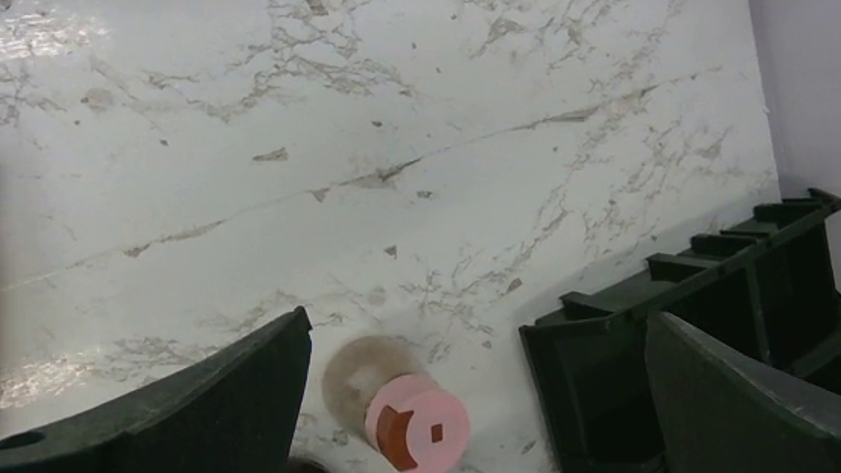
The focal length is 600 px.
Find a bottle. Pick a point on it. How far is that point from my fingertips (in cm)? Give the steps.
Where the fingertips would meet: at (476, 327), depth: about 14.9 cm
Bottle: at (380, 396), depth: about 31.8 cm
Ahead = object depth - fingertip depth = 31.8 - 14.9 = 16.9 cm
Right of the fingertips: about -5.3 cm
Down from the fingertips: about 6.0 cm
Straight-line distance = sqrt(ahead^2 + right^2 + down^2) = sqrt(16.9^2 + (-5.3)^2 + 6.0^2) = 18.7 cm
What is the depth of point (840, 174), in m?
0.54
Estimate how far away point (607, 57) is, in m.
0.48
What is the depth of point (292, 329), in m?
0.14
